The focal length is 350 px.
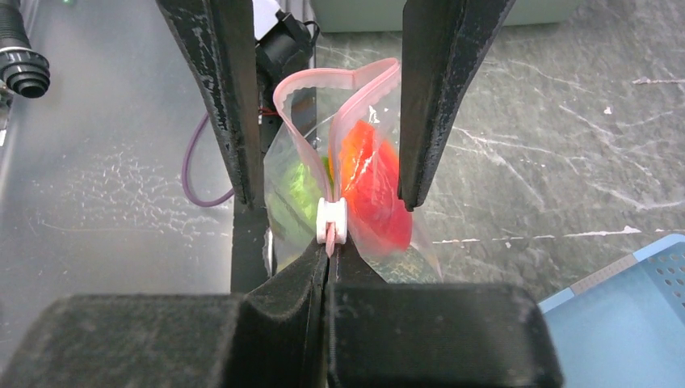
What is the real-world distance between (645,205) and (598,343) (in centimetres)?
19.8

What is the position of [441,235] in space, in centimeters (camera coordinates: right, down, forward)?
(12.6, 5.9, 47.6)

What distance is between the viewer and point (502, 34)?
0.561 meters

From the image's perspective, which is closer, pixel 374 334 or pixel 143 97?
pixel 374 334

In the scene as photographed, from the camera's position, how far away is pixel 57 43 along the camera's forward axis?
60.5 cm

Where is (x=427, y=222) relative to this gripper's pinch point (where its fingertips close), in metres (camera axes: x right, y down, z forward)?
(0.114, 0.023, 0.333)

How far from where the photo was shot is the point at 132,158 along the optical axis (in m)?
0.534

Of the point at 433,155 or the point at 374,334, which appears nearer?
the point at 374,334

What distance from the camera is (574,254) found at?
45.9cm

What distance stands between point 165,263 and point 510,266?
1.535ft

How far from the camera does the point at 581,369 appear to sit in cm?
42.1

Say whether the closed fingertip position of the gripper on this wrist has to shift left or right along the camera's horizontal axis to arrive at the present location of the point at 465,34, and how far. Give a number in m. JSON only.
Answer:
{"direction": "right", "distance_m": 0.034}

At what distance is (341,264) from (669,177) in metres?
0.589

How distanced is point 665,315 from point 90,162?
824 mm

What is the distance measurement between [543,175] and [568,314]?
18.6cm

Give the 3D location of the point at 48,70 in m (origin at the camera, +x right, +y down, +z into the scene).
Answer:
(-0.489, -0.198, 0.565)

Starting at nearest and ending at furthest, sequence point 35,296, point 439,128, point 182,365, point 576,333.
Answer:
1. point 182,365
2. point 439,128
3. point 576,333
4. point 35,296

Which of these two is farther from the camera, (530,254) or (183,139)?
(183,139)

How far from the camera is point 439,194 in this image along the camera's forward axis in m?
0.493

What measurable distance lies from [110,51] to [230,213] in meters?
0.375

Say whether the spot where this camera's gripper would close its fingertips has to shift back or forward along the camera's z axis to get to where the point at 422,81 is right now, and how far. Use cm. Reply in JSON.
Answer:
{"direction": "back", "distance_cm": 4.7}

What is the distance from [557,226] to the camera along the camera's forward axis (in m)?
0.471

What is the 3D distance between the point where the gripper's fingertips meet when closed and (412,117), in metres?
0.062

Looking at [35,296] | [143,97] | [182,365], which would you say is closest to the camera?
[182,365]

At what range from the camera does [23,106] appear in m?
0.574

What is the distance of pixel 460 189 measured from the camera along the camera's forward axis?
0.493m

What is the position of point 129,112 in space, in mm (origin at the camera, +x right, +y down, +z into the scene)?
(-351, -127, 557)
